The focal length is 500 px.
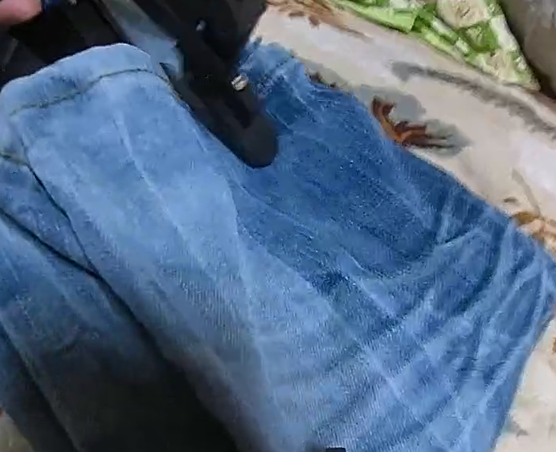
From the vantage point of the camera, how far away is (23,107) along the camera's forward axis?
11.2 cm

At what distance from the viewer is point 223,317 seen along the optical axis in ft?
0.34

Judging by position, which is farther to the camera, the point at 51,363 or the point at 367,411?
the point at 367,411

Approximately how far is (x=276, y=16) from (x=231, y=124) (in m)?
0.28

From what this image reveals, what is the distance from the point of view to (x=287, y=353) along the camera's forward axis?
0.407 feet

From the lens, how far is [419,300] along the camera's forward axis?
0.495 feet

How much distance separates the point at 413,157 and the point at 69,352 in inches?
6.10

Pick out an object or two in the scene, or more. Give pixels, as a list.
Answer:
- blue jeans (247, 282)

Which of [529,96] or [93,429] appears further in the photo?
[529,96]

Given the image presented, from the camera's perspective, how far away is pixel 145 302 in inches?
3.95

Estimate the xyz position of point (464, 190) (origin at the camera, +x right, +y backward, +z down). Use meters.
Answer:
(0.075, -0.193, -0.017)

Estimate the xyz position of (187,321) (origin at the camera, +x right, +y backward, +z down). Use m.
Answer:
(-0.019, -0.101, 0.020)

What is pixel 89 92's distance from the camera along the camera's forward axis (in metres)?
0.12

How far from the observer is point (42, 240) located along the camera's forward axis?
0.11m

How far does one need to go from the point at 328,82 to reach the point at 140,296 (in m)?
0.26

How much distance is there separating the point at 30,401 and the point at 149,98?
0.269 feet

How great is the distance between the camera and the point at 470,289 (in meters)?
0.16

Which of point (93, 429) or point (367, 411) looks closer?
point (93, 429)
